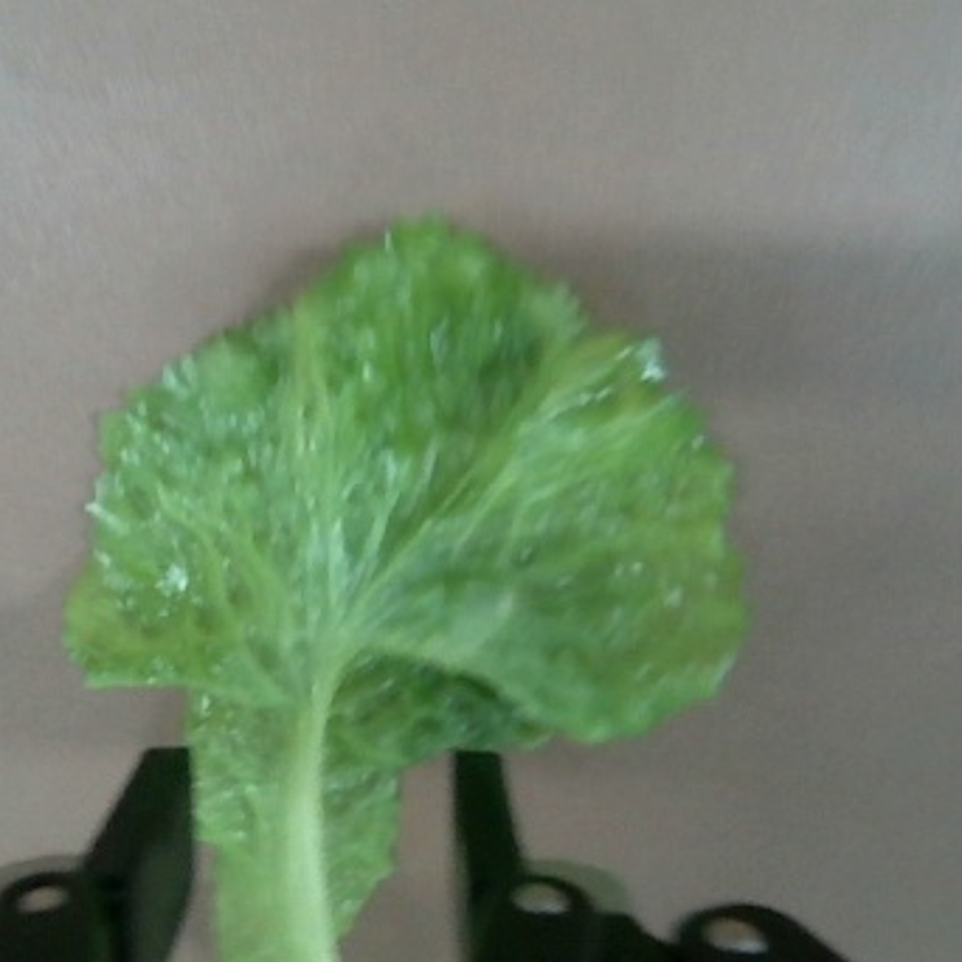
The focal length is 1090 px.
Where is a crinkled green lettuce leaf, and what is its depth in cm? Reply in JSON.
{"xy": [392, 544], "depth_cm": 20.3}
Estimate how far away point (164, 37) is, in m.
0.207
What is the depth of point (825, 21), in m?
0.211
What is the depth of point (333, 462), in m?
0.204
